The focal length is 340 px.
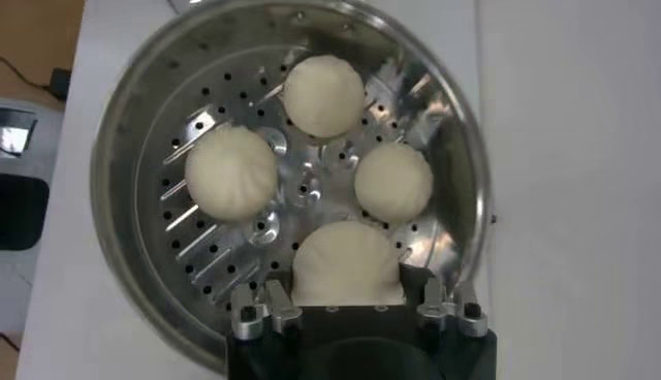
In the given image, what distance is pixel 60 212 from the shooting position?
1.280 ft

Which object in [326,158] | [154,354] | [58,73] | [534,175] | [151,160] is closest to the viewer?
[151,160]

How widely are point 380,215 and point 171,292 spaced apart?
18.5 centimetres

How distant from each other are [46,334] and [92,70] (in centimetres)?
31.4

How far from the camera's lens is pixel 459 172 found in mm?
301

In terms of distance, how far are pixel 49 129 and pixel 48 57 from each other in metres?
0.389

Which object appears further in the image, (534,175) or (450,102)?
(534,175)

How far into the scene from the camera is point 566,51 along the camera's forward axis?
1.967 feet

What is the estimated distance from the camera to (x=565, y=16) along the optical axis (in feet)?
2.008

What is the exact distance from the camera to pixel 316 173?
12.64 inches

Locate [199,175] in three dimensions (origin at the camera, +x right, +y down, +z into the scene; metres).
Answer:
(-0.101, -0.016, 0.256)

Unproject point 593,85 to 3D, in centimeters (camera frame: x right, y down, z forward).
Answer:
(46.4, -19.8, 60.0)

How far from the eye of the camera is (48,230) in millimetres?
384

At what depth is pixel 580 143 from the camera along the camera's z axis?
57.5 cm

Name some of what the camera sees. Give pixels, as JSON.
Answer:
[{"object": "steamer", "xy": [133, 238]}]

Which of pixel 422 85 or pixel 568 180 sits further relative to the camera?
pixel 568 180

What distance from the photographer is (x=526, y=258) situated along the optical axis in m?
0.515

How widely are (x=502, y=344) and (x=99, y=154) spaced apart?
0.531 m
